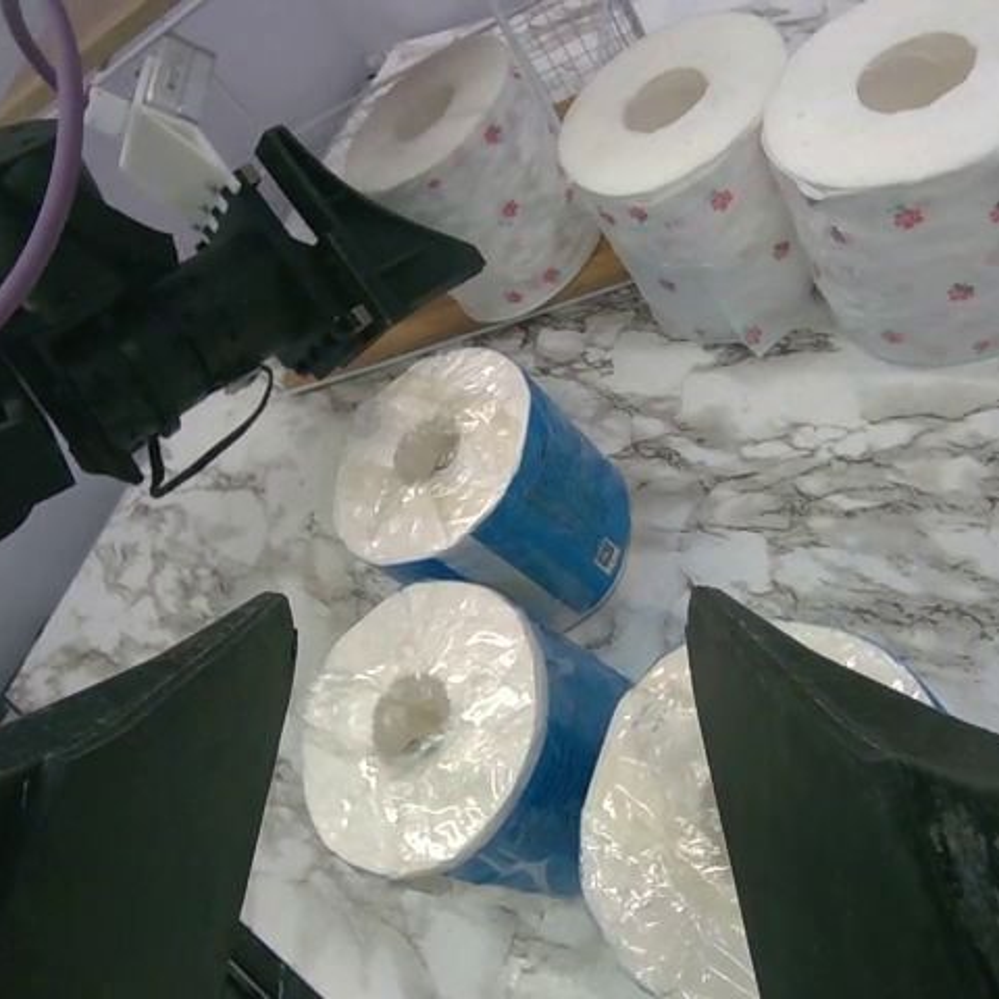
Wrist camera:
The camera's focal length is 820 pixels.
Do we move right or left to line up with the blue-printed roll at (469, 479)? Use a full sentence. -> To reach the blue-printed roll at (469, 479), the hand has to go left.
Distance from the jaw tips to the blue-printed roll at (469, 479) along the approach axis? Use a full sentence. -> Along the tool axis, the blue-printed roll at (469, 479) sits beyond the tool tip by 0.143 m.
